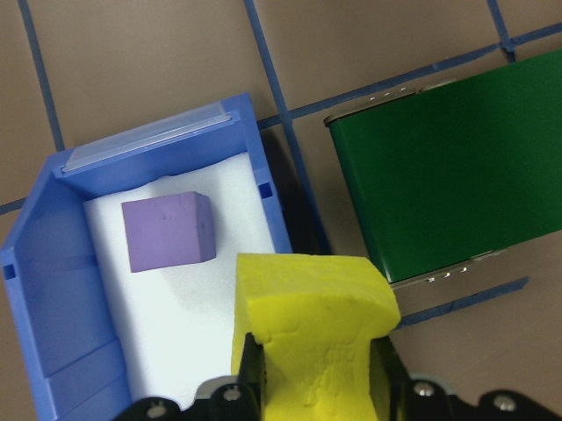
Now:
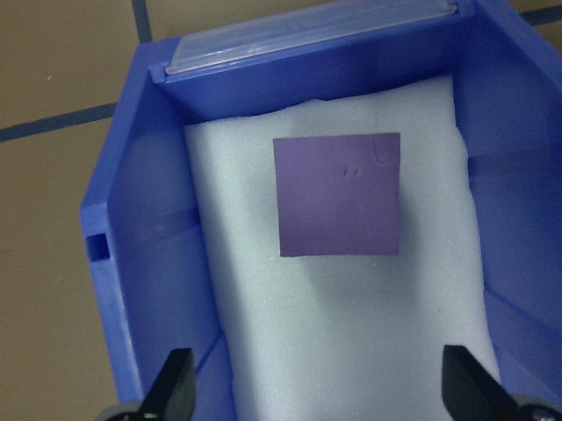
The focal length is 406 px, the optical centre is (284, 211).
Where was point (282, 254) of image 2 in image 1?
[132, 271]
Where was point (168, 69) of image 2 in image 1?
[64, 169]
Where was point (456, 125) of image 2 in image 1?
[254, 180]
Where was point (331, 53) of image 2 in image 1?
[163, 149]
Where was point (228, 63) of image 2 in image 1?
[102, 161]
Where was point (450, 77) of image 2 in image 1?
[247, 153]
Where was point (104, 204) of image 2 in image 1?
[12, 247]
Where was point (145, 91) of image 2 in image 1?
[47, 184]
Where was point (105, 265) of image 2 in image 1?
[13, 281]
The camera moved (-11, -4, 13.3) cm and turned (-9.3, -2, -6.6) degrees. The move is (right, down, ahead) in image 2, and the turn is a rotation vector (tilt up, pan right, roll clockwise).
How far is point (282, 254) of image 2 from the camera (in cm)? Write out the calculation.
In image 1: (132, 271)
Lens distortion: small
Corrected for the turn = (132, 271) rotated by (9.3, 2, 6.6) degrees = (147, 188)
Parallax in x = 147 - 282 = -135 px
Pixels from centre = 147 - 284 = -137 px
Depth = (focal length * move right - pixels from centre * move ahead) / parallax = (406 * (-11) - (-137) * 13.3) / (-135) = (-4466 - (-1822.1)) / (-135) = -2643.9 / (-135) = 19.6 cm
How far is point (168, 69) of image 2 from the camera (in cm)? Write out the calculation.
In image 1: (64, 169)
Lens distortion: small
Corrected for the turn = (64, 169) rotated by (9.3, 2, 6.6) degrees = (85, 77)
Parallax in x = 85 - 168 = -83 px
Pixels from centre = 85 - 284 = -199 px
Depth = (focal length * move right - pixels from centre * move ahead) / parallax = (406 * (-11) - (-199) * 13.3) / (-83) = (-4466 - (-2646.7)) / (-83) = -1819.3 / (-83) = 21.9 cm
